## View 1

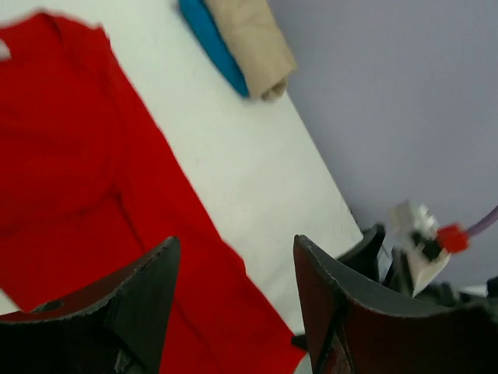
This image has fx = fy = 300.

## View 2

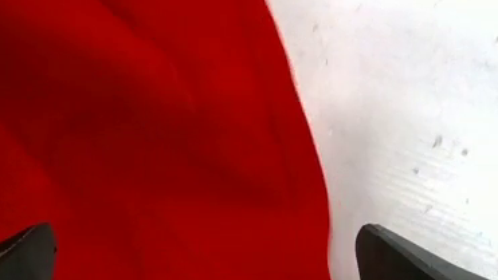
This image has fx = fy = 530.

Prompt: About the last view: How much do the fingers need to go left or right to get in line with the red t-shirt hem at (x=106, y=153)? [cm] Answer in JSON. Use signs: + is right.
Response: {"right_cm": -6}

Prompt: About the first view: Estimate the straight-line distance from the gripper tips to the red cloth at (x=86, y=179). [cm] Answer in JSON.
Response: {"result_cm": 27}

